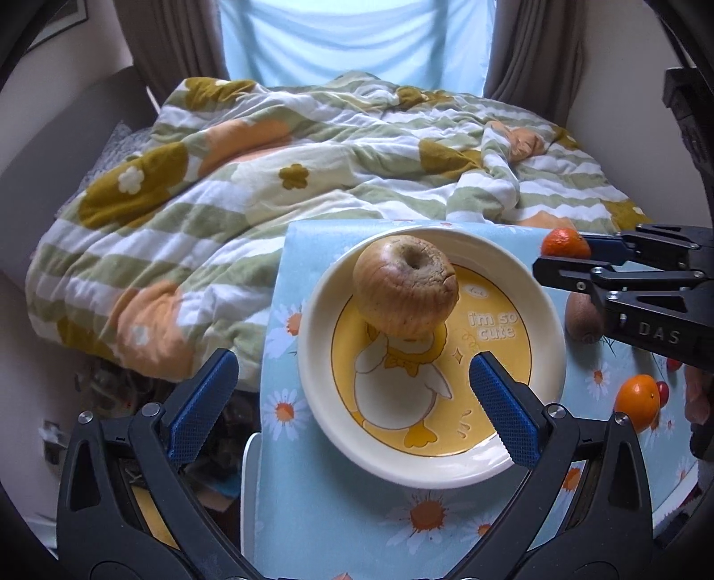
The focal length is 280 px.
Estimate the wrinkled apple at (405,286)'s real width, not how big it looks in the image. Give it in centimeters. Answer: 6.9
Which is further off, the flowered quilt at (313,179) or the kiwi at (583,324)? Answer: flowered quilt
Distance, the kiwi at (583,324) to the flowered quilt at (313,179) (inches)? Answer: 21.5
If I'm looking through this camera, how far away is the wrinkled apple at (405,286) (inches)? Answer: 6.1
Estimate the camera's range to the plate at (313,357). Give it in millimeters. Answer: 172
